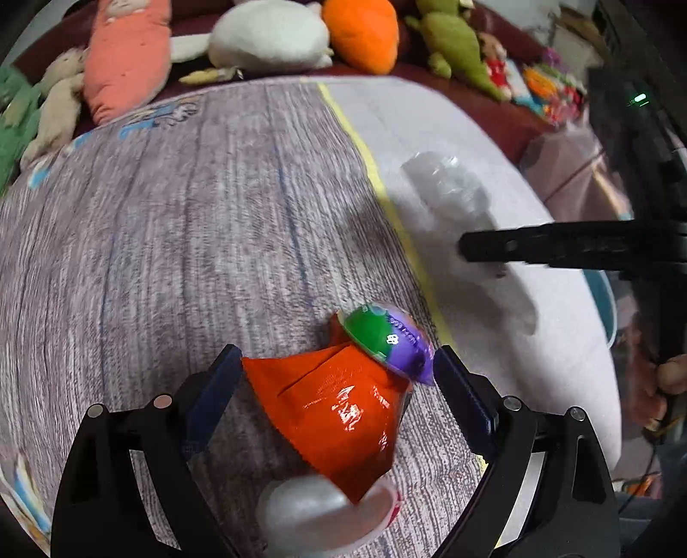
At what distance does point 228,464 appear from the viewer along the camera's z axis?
11.7 centimetres

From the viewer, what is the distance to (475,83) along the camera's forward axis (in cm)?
59.5

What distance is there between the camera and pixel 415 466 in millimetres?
128

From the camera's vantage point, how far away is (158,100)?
0.401 meters

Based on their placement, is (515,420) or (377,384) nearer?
(515,420)

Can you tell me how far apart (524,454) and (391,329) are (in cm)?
8.4

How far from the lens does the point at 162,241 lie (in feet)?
0.583

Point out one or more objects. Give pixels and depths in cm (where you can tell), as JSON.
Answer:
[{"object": "white cup", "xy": [317, 515]}, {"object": "orange foil wrapper", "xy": [338, 412], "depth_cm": 10.1}]

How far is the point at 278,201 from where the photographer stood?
0.209 m

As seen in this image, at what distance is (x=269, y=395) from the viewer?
0.336ft

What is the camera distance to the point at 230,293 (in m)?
0.167

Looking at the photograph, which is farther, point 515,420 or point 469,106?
point 469,106

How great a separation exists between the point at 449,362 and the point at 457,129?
0.366 metres

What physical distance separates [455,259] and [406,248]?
0.149ft

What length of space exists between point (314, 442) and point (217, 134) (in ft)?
0.994

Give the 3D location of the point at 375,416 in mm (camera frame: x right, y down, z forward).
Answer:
(17, 60, 104)

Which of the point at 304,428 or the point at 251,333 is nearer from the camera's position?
the point at 304,428

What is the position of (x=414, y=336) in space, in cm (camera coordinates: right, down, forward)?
(3.8, 2.8, 12.4)
